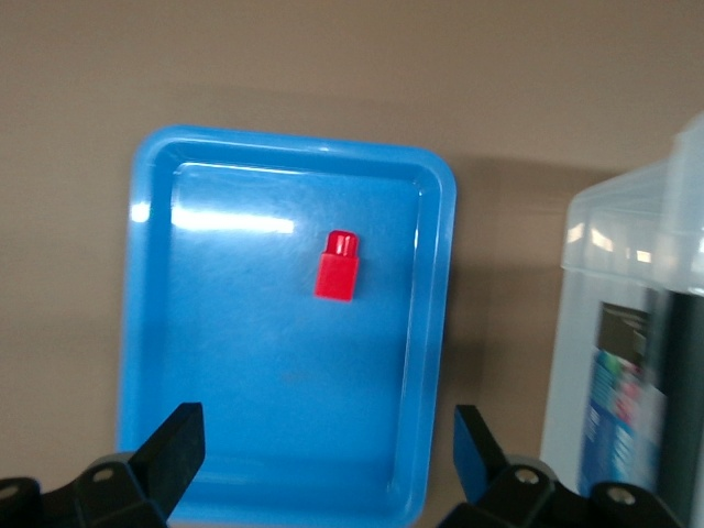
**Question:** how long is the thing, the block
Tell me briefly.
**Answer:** Estimated 2.3 inches.

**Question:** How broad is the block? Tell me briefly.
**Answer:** 1.3 inches

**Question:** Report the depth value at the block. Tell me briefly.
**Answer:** 13.7 inches, roughly.

